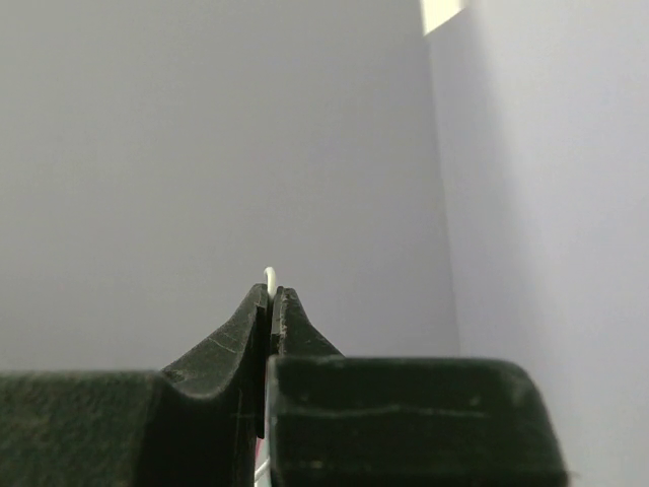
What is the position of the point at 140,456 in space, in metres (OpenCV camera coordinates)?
(-0.013, 0.015, 0.031)

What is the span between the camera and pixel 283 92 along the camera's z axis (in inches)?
27.85

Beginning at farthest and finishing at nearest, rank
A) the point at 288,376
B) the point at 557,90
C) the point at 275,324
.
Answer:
the point at 557,90 → the point at 275,324 → the point at 288,376

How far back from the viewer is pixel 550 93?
0.437 meters

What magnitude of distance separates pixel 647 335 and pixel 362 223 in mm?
461

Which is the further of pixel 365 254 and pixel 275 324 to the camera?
pixel 365 254

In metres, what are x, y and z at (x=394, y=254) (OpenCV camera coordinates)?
(0.121, 0.018, 0.776)

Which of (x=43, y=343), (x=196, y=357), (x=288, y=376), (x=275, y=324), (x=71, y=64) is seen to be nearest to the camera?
(x=288, y=376)

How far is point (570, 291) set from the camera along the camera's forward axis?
0.442 metres

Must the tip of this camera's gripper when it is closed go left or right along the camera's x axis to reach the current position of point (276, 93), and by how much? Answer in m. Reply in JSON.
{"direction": "left", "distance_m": 0.062}

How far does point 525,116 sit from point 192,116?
491 mm

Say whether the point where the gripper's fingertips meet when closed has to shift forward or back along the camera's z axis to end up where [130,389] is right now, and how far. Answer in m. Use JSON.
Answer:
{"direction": "back", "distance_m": 0.117}

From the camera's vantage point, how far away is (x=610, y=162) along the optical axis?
36.8 cm

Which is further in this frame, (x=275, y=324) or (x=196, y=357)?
(x=275, y=324)

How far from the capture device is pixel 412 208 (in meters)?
0.760

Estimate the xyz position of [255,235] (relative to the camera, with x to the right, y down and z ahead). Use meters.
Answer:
(-0.121, -0.013, 0.755)

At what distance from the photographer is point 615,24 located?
342 millimetres

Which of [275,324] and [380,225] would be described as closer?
[275,324]

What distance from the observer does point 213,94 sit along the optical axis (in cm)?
70.1

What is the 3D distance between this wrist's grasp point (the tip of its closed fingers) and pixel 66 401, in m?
0.118

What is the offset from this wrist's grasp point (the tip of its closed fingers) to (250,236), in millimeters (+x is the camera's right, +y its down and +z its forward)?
(-111, -29, 607)

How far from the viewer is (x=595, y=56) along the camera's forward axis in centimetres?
37.0

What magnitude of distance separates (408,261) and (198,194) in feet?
1.245

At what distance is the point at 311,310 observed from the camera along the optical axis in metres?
0.790

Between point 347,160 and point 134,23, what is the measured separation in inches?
15.86

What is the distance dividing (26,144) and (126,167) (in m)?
0.169

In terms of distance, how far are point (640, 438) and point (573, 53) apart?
12.91 inches
